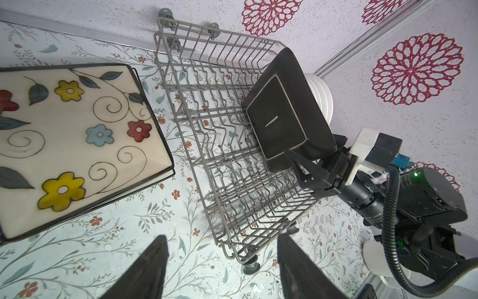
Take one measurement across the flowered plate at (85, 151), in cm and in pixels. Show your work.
True size ≈ 22.5 cm
Edge pixels: (79, 64), (87, 210)
Size in the image = √((87 − 79)² + (210 − 64)²) = 146 px
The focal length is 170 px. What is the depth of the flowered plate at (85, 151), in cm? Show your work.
Depth = focal length × true size ÷ size in the image = 170 × 22.5 ÷ 146 = 26.2 cm
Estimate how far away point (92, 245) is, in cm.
25.0
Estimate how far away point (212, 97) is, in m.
0.45
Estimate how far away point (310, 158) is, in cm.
30.8
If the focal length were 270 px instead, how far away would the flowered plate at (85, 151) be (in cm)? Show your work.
Depth = focal length × true size ÷ size in the image = 270 × 22.5 ÷ 146 = 41.6 cm
